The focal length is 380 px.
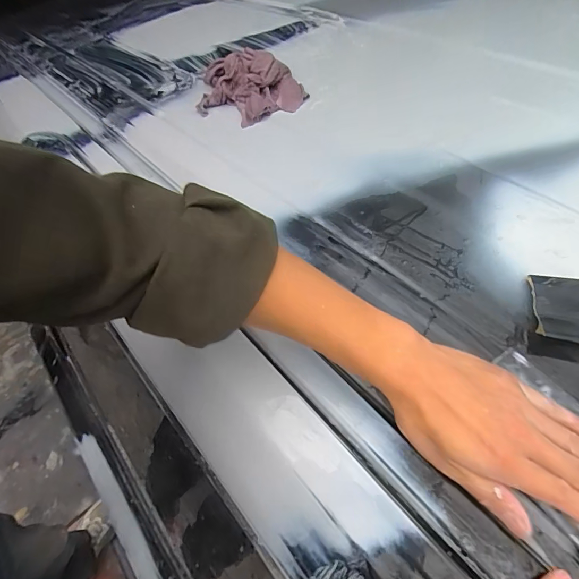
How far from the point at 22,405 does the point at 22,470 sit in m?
0.406

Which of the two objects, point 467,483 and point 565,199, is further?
point 565,199

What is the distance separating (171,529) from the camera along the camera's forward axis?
703 mm

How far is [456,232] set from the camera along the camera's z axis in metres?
0.397

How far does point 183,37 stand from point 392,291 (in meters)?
1.170

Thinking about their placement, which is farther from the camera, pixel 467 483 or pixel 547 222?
pixel 547 222

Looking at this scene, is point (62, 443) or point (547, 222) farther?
point (62, 443)

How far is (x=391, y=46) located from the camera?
2.578ft

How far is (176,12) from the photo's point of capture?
3.510 feet

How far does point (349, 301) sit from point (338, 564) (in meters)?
0.188

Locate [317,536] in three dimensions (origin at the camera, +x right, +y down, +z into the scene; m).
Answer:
(0.021, 0.183, 0.294)

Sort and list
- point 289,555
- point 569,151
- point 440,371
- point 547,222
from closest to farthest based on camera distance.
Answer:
point 440,371 → point 289,555 → point 547,222 → point 569,151

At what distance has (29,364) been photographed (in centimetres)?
243.4

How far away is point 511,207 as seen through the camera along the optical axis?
0.406 meters

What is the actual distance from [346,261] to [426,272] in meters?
0.082

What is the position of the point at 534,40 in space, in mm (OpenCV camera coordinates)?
(627, -640, 925)

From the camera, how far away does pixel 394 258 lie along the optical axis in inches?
15.45

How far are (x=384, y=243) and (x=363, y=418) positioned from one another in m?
0.184

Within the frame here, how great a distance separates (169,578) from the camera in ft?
2.326

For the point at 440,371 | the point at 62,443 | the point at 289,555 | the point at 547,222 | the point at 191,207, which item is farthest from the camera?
the point at 62,443

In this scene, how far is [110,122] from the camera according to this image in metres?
0.669

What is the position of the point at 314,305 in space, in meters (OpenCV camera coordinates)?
(0.018, 0.010, 0.268)

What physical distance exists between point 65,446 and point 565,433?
2389mm
